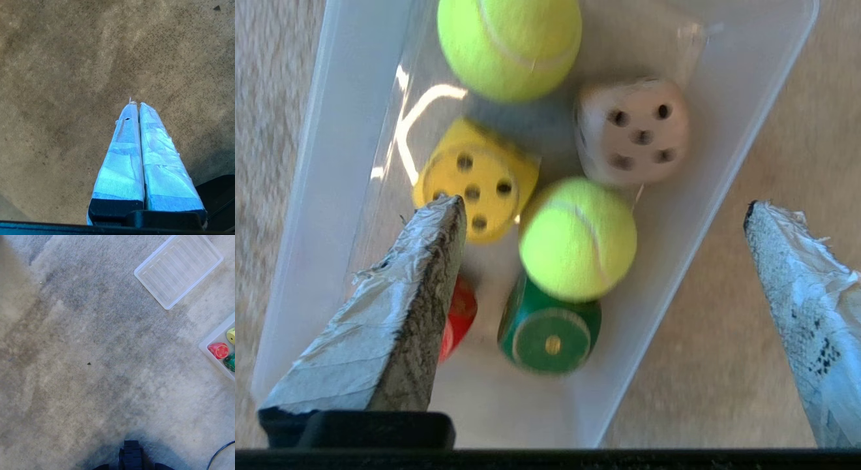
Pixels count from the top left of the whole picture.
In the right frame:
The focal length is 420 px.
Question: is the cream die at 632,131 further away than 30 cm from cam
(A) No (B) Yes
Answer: A

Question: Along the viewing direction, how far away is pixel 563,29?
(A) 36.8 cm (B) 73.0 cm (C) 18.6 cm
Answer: C

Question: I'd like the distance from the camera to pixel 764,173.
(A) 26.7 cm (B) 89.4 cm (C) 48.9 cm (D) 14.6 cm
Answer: A

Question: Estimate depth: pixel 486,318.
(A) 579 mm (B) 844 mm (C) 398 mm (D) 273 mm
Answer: D

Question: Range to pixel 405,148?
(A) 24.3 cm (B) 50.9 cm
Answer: A

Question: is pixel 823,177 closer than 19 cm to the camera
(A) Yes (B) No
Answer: B

